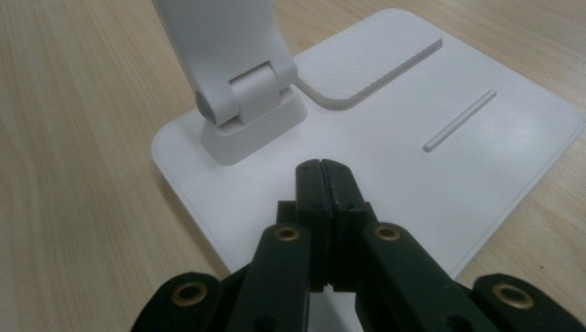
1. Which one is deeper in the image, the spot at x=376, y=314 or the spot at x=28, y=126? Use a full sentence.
Comparing how far the spot at x=28, y=126 and the spot at x=376, y=314 are from the camera, the farther is the spot at x=28, y=126.
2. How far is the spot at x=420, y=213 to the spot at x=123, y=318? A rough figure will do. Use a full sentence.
Measured point to point, the spot at x=420, y=213 and the spot at x=123, y=318 are 0.12 m apart.
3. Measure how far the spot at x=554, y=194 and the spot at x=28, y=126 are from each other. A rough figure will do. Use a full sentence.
The real-world distance between the spot at x=554, y=194 and the spot at x=28, y=126 is approximately 0.26 m.
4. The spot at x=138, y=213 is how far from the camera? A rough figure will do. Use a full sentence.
From the lens, the spot at x=138, y=213 is about 0.13 m away.
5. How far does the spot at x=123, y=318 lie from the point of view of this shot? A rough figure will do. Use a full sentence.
Seen from the camera, the spot at x=123, y=318 lies at a depth of 0.11 m.
